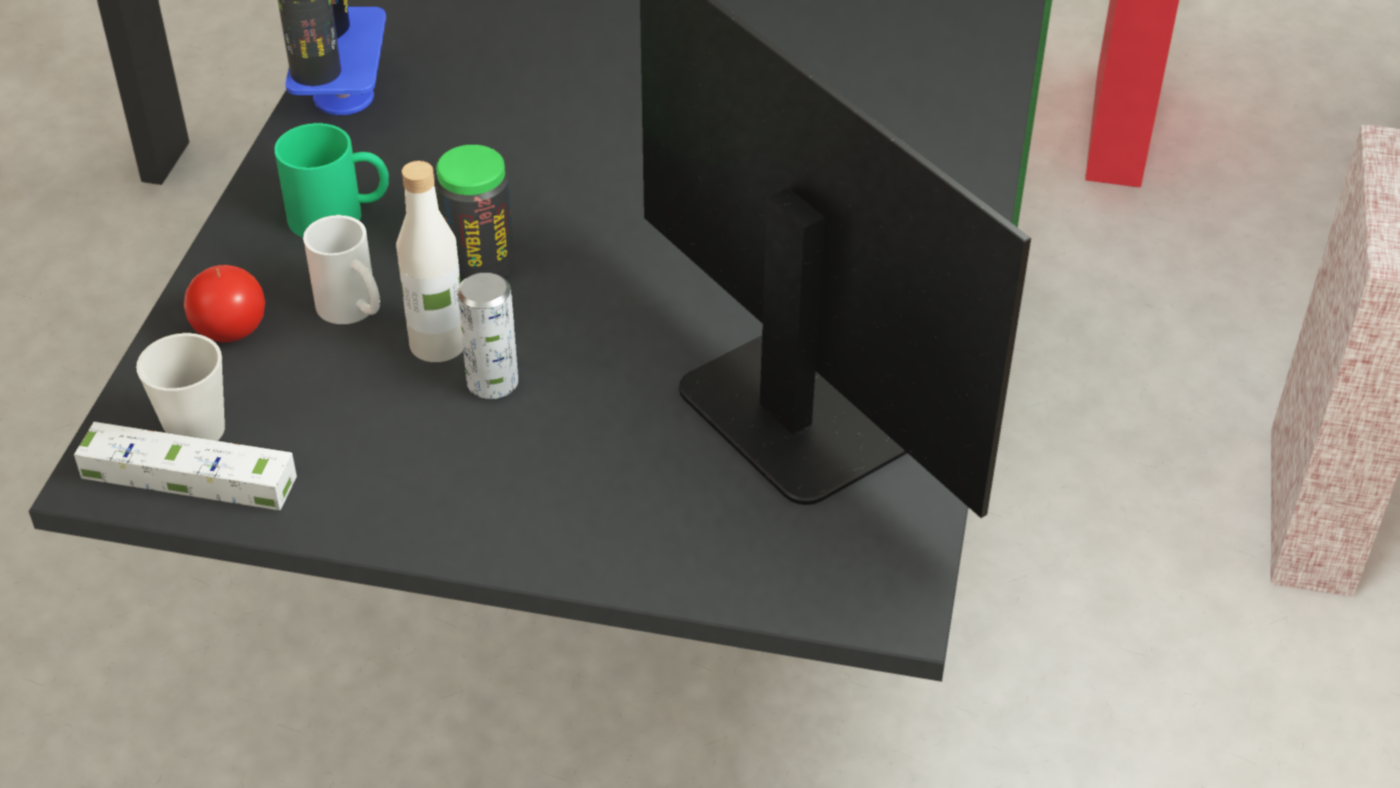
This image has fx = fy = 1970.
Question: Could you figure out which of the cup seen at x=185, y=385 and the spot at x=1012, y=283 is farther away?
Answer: The cup seen at x=185, y=385 is the more distant one.

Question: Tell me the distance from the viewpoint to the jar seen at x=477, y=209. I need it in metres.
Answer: It's about 2.09 meters away.

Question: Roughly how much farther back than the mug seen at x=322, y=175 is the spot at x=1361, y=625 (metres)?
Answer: by 0.66 meters

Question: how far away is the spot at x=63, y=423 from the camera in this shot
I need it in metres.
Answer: It's roughly 3.10 meters from the lens.

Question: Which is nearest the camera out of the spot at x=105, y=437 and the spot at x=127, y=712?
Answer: The spot at x=105, y=437.

